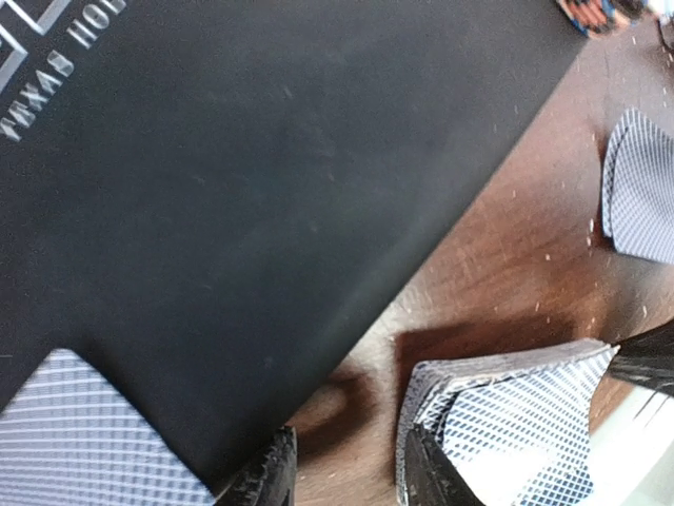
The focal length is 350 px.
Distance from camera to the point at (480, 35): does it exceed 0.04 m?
Yes.

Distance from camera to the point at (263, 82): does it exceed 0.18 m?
No.

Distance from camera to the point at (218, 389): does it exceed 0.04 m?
Yes.

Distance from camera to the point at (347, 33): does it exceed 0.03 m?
Yes.

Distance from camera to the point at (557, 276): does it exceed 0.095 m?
Yes.

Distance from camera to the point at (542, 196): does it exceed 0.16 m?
No.

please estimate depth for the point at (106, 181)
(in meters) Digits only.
0.069

